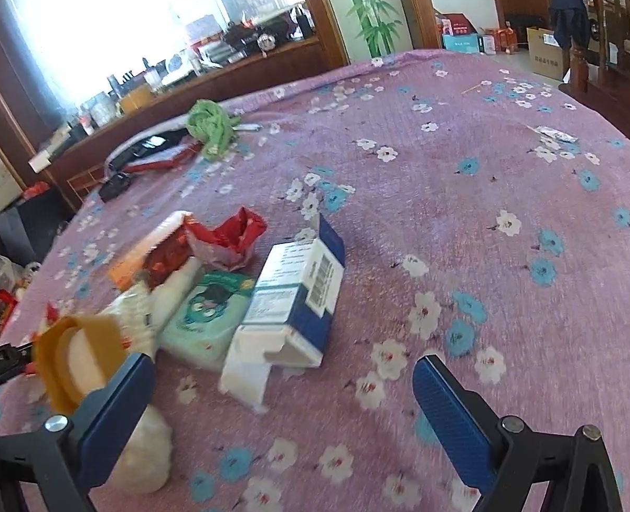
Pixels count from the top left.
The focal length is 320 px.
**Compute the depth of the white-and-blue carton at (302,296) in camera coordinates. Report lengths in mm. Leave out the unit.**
184

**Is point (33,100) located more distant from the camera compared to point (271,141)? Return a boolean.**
True

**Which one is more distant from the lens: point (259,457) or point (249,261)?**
point (249,261)

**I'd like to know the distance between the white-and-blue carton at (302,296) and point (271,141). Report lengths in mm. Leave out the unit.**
320

